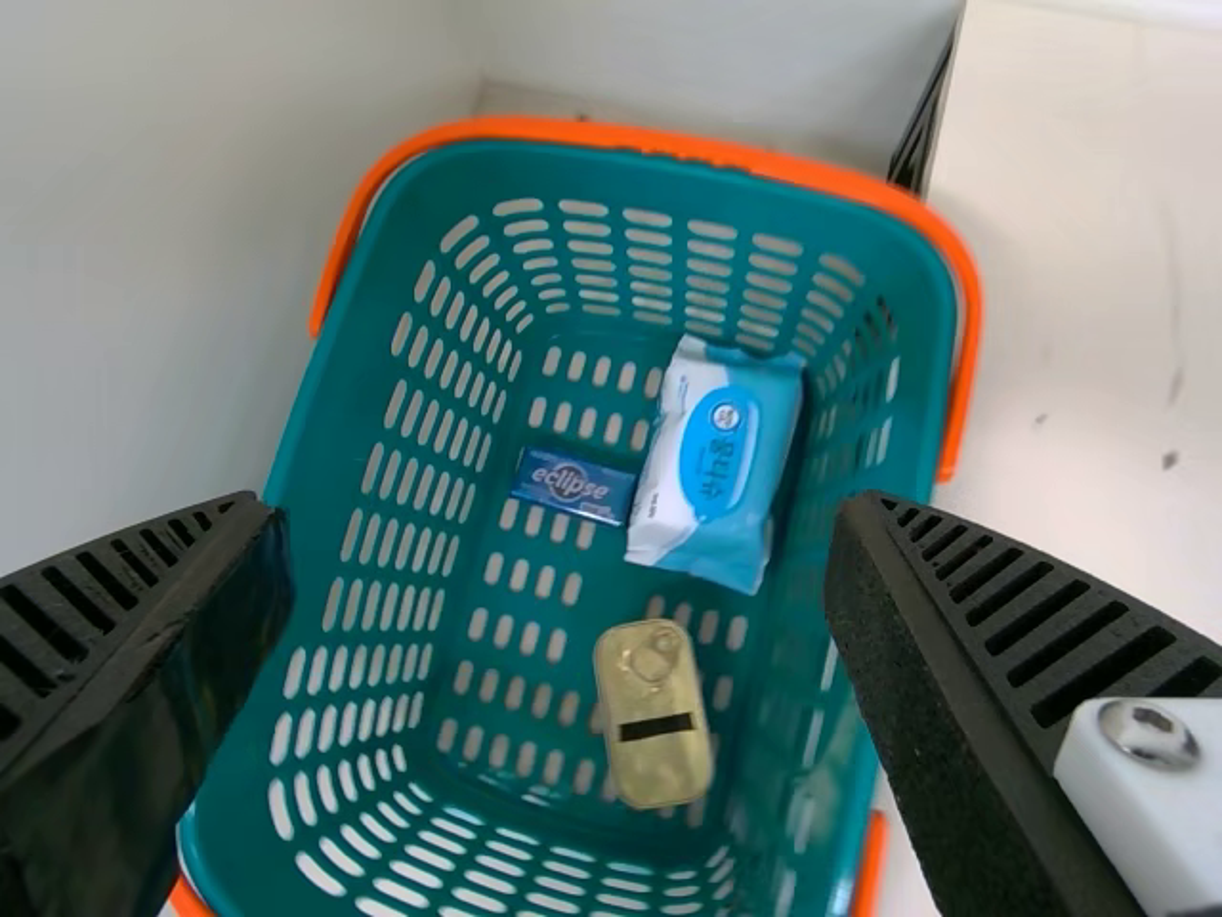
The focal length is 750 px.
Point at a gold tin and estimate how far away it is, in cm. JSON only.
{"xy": [650, 767], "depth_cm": 41.3}
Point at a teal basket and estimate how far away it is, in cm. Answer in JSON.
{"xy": [669, 146], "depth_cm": 33.7}
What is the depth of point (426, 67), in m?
0.47
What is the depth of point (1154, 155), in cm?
36.0
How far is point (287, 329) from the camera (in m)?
0.41
